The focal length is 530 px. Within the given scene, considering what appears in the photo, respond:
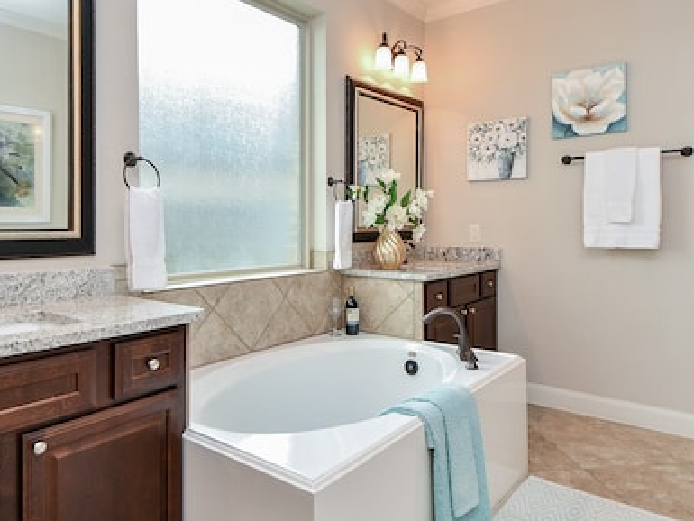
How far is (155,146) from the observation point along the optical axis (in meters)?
2.19

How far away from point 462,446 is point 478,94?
2539mm

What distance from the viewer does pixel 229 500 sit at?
146 centimetres

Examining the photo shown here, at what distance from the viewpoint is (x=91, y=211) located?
1.81 m

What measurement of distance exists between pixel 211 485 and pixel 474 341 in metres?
2.12

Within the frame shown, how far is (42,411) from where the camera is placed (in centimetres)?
124

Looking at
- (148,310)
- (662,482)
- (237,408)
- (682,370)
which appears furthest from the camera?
(682,370)

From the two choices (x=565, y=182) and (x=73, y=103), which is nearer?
(x=73, y=103)

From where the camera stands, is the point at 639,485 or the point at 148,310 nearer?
the point at 148,310

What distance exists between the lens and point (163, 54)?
7.28 feet

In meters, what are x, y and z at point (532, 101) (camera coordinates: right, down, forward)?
(1.15, -1.00, 3.43)

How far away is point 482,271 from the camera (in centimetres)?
338

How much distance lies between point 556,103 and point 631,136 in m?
0.46

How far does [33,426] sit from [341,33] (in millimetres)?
2569

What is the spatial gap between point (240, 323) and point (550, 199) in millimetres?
2105

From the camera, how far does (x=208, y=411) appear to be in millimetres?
1941

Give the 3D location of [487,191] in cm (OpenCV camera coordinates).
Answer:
(92, -46, 363)

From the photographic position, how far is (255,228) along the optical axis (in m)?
2.70

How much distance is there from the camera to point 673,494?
2.45 metres

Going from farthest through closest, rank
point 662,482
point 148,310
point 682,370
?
point 682,370 > point 662,482 > point 148,310

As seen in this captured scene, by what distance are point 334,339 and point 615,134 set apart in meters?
2.01

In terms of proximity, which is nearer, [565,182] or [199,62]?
[199,62]

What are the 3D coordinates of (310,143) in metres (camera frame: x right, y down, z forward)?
(-0.21, -0.66, 2.99)
